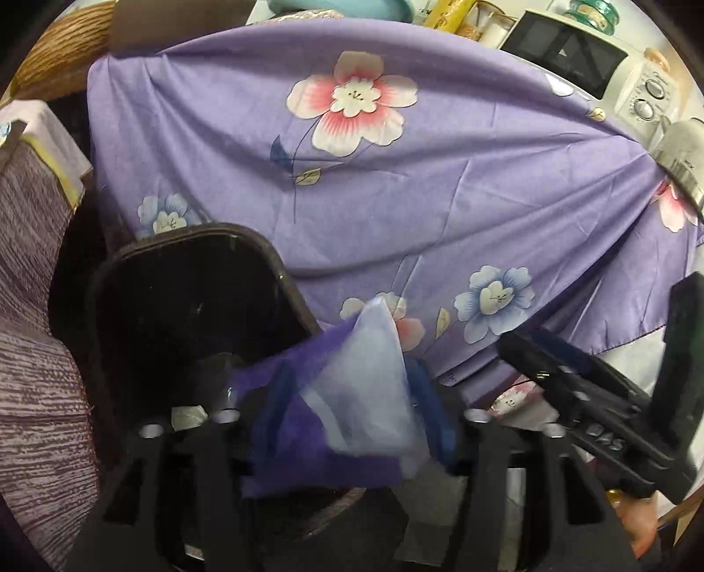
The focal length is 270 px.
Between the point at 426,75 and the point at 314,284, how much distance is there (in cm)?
37.2

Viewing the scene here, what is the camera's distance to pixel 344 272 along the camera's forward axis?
0.430 m

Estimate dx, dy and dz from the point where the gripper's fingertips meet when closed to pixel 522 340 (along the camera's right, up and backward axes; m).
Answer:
(0.099, 0.008, -0.003)

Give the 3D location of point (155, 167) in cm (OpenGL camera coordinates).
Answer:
(-31.8, 20.4, -31.1)

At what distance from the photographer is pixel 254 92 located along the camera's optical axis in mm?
271

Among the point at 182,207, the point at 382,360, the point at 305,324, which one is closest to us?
the point at 382,360

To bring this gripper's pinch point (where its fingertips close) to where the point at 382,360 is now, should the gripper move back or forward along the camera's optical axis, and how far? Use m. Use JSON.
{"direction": "back", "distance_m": 0.025}

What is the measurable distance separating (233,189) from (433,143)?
285 mm

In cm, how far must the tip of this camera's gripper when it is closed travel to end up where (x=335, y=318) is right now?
37.7

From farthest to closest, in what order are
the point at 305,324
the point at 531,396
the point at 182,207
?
the point at 182,207, the point at 531,396, the point at 305,324

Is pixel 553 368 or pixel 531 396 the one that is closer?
pixel 553 368

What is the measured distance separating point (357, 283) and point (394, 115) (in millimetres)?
268

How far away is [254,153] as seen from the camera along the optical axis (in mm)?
311

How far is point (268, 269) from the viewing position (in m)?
0.265

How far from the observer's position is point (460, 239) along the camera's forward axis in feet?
1.134

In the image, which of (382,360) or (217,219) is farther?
(217,219)

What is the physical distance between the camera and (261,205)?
37.3 centimetres

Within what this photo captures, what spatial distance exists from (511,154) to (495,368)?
1.044ft

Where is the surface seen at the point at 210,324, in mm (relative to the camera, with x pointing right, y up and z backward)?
(-212, -43, -360)

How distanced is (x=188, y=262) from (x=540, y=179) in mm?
444

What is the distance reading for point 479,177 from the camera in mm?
293

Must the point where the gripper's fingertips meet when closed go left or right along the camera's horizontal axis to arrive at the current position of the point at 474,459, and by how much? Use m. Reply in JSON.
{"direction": "right", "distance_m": 0.032}

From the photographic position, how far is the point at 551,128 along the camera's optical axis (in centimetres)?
22.6

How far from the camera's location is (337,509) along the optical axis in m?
0.150

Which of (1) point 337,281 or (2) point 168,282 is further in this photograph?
(1) point 337,281

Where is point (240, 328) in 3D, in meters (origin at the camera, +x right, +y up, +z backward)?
(-0.169, -0.051, -0.378)

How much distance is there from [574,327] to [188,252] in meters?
0.480
